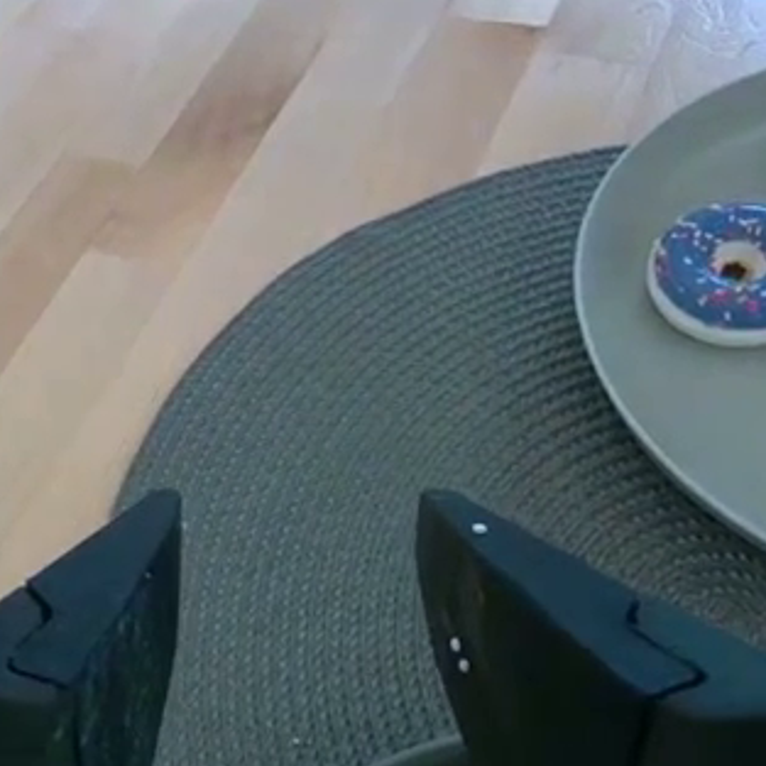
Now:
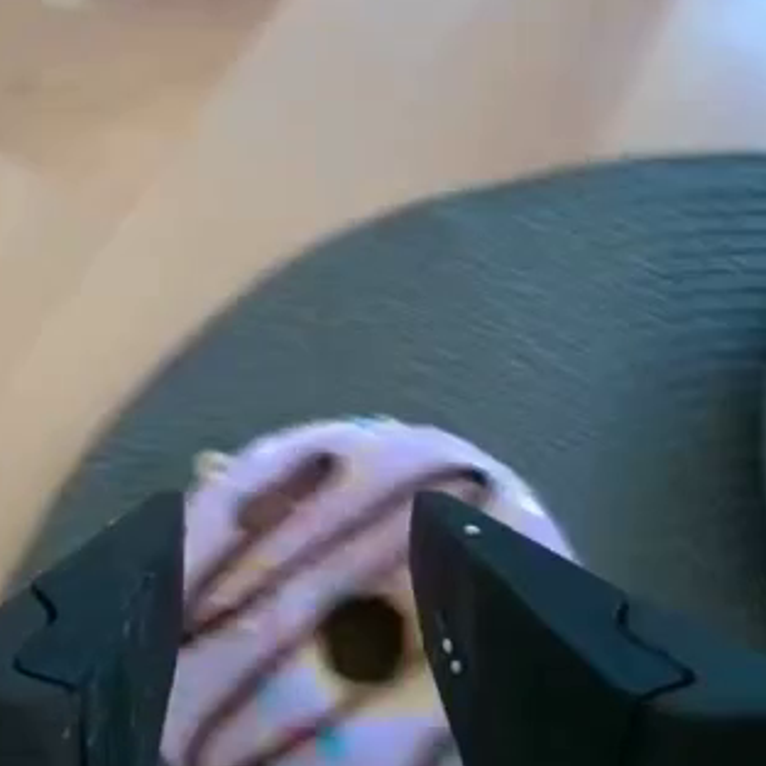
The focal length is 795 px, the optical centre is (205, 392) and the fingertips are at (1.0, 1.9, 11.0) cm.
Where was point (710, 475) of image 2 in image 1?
[549, 360]
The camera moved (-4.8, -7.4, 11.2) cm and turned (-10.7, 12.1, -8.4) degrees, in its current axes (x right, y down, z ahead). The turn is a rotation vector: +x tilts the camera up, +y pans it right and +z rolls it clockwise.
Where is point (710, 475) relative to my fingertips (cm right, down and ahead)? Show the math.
Match in image 1: (549, 360)
Lens distortion: small
Without the rotation = (549, 360) rotated by (10.7, -12.1, 8.4) degrees = (380, 252)
Disparity in x = 380 - 710 = -330 px
Pixels from centre = 380 - 205 = 175 px
Depth = (focal length * move right - pixels from centre * move ahead) / disparity = (795 * (-4.8) - 175 * 11.2) / (-330) = (-3816 - 1960) / (-330) = -5776 / (-330) = 17.5 cm
Right of the camera ≈ 11.3 cm
Down from the camera ≈ 1.9 cm
From the fingertips = (right, down, depth) - fingertips = (11.3, 1.9, 17.5) - (1.0, 1.9, 11.0) = (10.3, 0.0, 6.5) cm
Is that point where the fingertips would close? no
